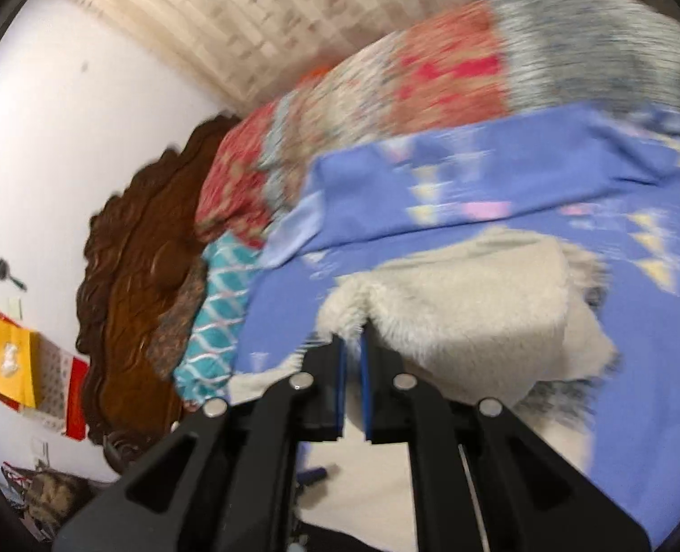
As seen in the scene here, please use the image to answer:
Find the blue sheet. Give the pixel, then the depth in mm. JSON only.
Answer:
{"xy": [504, 172], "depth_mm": 356}

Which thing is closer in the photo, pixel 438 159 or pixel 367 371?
pixel 367 371

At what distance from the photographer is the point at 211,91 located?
1.10 metres

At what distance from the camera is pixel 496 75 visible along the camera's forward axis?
12.51 inches

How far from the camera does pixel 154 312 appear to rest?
946 millimetres

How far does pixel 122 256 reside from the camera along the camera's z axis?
86.3cm

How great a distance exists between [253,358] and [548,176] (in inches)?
29.27

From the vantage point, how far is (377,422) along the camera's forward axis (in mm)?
66

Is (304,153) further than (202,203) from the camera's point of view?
No

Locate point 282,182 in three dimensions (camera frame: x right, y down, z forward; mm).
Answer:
(-155, -248, 699)

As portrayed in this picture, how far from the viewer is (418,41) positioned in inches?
15.71

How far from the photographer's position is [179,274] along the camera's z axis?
3.435ft

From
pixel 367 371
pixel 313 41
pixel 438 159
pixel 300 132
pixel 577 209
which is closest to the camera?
pixel 367 371

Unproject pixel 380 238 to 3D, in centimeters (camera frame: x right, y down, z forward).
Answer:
(7.8, -7.4, 53.6)

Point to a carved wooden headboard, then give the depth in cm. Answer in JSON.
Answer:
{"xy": [140, 266], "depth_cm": 92.2}

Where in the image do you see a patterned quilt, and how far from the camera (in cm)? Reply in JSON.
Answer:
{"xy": [437, 82], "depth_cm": 39.0}

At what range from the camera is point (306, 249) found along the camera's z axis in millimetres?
667

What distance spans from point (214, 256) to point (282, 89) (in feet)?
2.80

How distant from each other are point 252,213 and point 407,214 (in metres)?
0.52

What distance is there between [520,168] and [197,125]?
1.38 m

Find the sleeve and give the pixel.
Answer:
[459,306]
